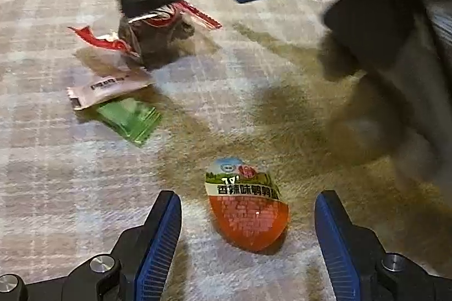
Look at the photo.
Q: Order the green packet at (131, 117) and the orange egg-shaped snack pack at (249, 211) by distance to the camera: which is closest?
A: orange egg-shaped snack pack
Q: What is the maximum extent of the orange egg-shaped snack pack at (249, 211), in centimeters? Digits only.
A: 4.6
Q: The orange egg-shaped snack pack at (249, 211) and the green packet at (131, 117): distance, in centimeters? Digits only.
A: 8.2
